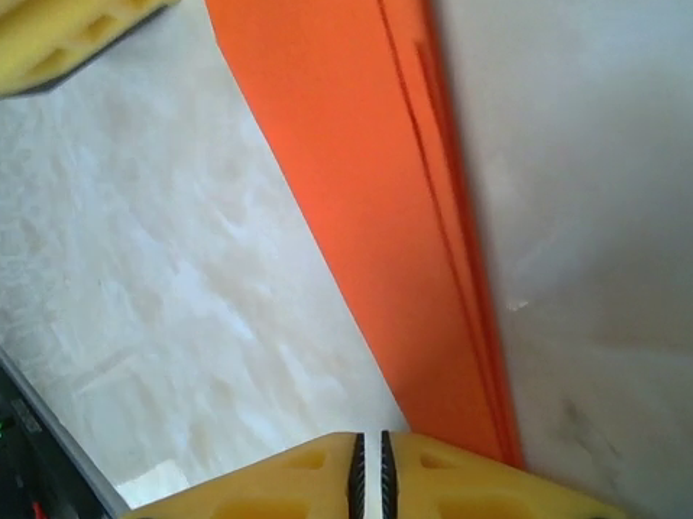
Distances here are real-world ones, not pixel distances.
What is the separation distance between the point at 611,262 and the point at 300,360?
68mm

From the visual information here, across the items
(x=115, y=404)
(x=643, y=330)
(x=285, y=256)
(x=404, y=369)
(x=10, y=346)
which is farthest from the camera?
(x=10, y=346)

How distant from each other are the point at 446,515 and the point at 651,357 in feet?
0.101

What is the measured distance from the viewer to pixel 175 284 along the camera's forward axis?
5.94 inches

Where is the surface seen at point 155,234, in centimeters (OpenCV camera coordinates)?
(-5.1, -0.7, 15.3)

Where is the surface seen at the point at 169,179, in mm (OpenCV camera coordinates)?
(-43, -19, 140)

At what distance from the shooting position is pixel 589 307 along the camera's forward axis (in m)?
0.066

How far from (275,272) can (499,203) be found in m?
0.055

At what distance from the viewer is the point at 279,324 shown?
117 millimetres

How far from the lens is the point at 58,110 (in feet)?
0.624

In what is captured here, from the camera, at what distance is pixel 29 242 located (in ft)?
0.848

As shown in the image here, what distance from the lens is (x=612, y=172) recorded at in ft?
0.197

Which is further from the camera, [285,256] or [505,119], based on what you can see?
[285,256]

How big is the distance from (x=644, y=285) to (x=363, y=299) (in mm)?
45

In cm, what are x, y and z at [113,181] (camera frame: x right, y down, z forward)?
(-6.8, -2.3, 16.7)

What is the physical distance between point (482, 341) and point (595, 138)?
0.100 ft

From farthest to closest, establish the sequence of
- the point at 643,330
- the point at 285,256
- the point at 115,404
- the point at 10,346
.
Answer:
the point at 10,346 → the point at 115,404 → the point at 285,256 → the point at 643,330

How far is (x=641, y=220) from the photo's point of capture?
59 mm

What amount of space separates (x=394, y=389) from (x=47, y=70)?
84 mm

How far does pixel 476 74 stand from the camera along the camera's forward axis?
0.229 feet

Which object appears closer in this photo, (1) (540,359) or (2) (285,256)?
(1) (540,359)

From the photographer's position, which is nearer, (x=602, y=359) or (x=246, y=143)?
(x=602, y=359)

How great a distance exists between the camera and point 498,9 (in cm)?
6.5
